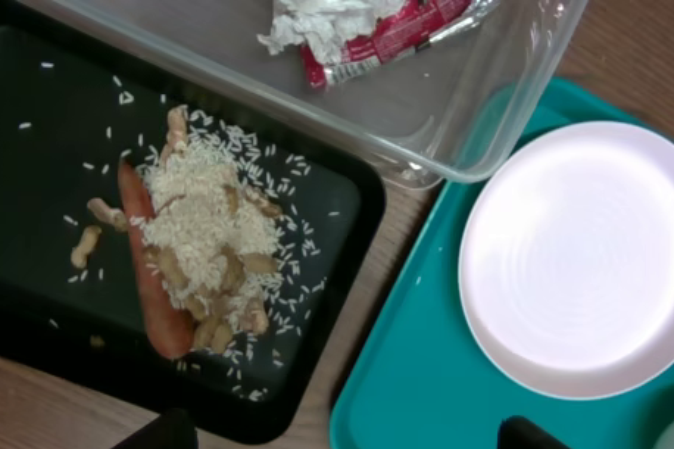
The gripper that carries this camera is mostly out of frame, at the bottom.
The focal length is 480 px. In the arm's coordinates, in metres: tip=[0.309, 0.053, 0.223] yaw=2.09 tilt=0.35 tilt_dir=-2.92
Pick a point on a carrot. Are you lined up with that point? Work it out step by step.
Carrot: pixel (168, 329)
Where the gripper would land: (311, 276)
Error right in the picture ≈ -0.088 m
Error up in the picture ≈ -0.029 m
Picture right, in the arm's axes = (cos(yaw), sin(yaw)) = (cos(2.09), sin(2.09)) = (-0.496, 0.868)
Picture up, in the arm's axes = (-sin(yaw), cos(yaw)) = (-0.868, -0.496)
Move = error right · picture right + error up · picture up = -0.088 · (-0.496, 0.868) + (-0.029) · (-0.868, -0.496) = (0.069, -0.062) m
Goal = tip + move = (0.309, 0.053) + (0.069, -0.062) = (0.378, -0.009) m
Distance to move = √(0.069² + (-0.062)²) = 0.093 m
Lined up (within 0.02 m)? 0.093 ≥ 0.02, so no
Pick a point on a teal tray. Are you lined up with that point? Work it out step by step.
Teal tray: pixel (427, 399)
Where the gripper would land: (311, 276)
Error right in the picture ≈ 0.083 m
Error up in the picture ≈ -0.090 m
Picture right, in the arm's axes = (cos(yaw), sin(yaw)) = (cos(2.09), sin(2.09)) = (-0.496, 0.868)
Picture up, in the arm's axes = (-sin(yaw), cos(yaw)) = (-0.868, -0.496)
Move = error right · picture right + error up · picture up = 0.083 · (-0.496, 0.868) + (-0.090) · (-0.868, -0.496) = (0.037, 0.117) m
Goal = tip + move = (0.309, 0.053) + (0.037, 0.117) = (0.346, 0.170) m
Distance to move = √(0.037² + 0.117²) = 0.123 m
Lined up (within 0.02 m)? 0.123 ≥ 0.02, so no
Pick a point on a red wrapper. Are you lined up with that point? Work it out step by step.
Red wrapper: pixel (398, 39)
Where the gripper would land: (311, 276)
Error right in the picture ≈ 0.050 m
Error up in the picture ≈ 0.144 m
Picture right, in the arm's axes = (cos(yaw), sin(yaw)) = (cos(2.09), sin(2.09)) = (-0.496, 0.868)
Picture up, in the arm's axes = (-sin(yaw), cos(yaw)) = (-0.868, -0.496)
Move = error right · picture right + error up · picture up = 0.050 · (-0.496, 0.868) + 0.144 · (-0.868, -0.496) = (-0.150, -0.028) m
Goal = tip + move = (0.309, 0.053) + (-0.150, -0.028) = (0.159, 0.025) m
Distance to move = √((-0.150)² + (-0.028)²) = 0.153 m
Lined up (within 0.02 m)? 0.153 ≥ 0.02, so no
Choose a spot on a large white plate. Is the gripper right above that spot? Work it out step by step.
Large white plate: pixel (590, 259)
Where the gripper would land: (311, 276)
Error right in the picture ≈ 0.195 m
Error up in the picture ≈ 0.012 m
Picture right, in the arm's axes = (cos(yaw), sin(yaw)) = (cos(2.09), sin(2.09)) = (-0.496, 0.868)
Picture up, in the arm's axes = (-sin(yaw), cos(yaw)) = (-0.868, -0.496)
Move = error right · picture right + error up · picture up = 0.195 · (-0.496, 0.868) + 0.012 · (-0.868, -0.496) = (-0.107, 0.163) m
Goal = tip + move = (0.309, 0.053) + (-0.107, 0.163) = (0.202, 0.216) m
Distance to move = √((-0.107)² + 0.163²) = 0.195 m
Lined up (within 0.02 m)? 0.195 ≥ 0.02, so no
